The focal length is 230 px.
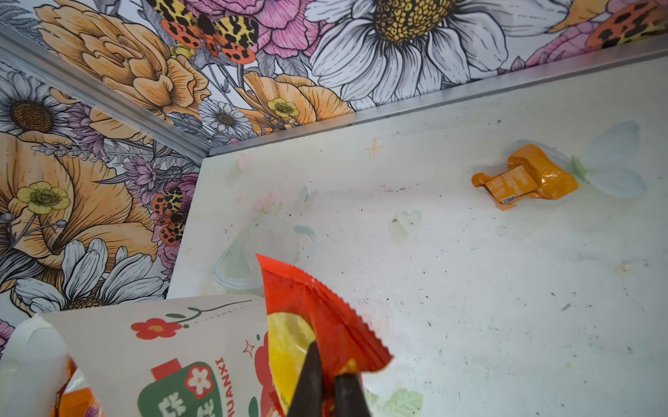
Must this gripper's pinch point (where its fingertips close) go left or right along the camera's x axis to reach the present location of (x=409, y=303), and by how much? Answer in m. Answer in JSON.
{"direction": "right", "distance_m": 0.111}

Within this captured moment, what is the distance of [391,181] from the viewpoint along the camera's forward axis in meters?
0.369

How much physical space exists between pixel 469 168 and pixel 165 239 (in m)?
0.718

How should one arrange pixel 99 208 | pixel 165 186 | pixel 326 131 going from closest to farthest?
pixel 326 131, pixel 99 208, pixel 165 186

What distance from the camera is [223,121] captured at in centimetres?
57.1

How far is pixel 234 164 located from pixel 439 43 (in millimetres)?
485

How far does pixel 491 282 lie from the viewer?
0.904ft

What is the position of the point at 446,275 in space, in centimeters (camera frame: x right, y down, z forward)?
(15.3, 6.5, 30.0)

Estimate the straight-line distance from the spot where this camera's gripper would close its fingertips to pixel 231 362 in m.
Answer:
0.182

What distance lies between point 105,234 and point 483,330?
2.422ft

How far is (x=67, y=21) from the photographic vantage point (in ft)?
1.224

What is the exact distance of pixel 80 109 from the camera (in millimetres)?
498

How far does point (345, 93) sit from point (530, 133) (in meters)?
0.282

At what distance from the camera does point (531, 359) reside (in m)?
0.243

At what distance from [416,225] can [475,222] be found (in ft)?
0.237

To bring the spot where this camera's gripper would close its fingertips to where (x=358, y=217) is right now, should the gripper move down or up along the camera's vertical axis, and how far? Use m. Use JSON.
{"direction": "up", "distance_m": 0.055}

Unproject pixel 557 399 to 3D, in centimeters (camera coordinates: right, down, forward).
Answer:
(22.5, 16.2, 22.7)

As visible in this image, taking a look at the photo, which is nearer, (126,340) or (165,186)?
(126,340)

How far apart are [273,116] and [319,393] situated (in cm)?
53.9

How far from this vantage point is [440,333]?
0.945 ft

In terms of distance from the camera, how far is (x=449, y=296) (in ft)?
0.959

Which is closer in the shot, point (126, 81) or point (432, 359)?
point (432, 359)

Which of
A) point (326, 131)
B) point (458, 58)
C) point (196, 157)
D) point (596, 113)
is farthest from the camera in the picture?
point (196, 157)

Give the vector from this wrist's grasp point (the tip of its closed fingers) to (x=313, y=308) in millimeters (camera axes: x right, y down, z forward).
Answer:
(-4, -16, 3)

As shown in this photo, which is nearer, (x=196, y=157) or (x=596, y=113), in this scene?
(x=596, y=113)

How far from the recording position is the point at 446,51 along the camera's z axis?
1.064 ft

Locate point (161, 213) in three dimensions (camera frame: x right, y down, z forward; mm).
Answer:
(-445, -19, 629)
